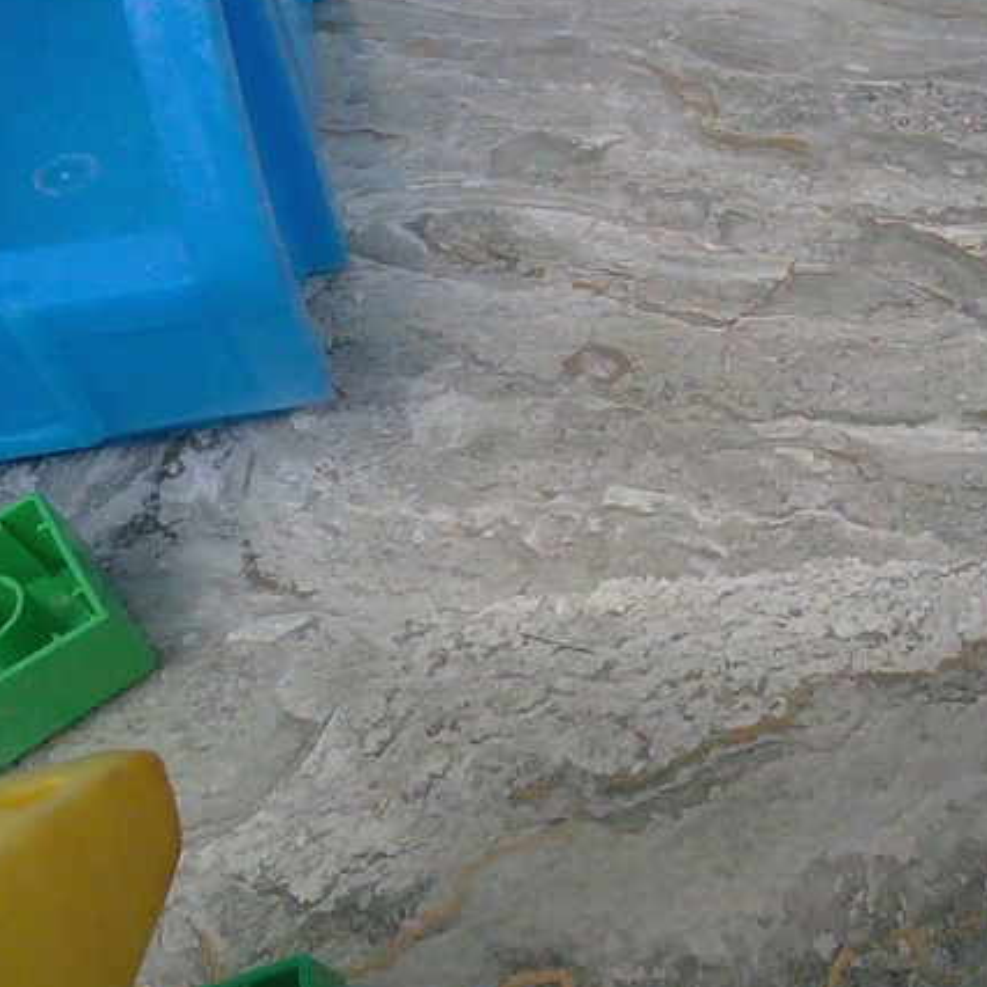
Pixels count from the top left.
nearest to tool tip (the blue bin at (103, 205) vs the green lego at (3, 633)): the green lego
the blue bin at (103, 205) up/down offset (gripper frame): up by 3.0 cm
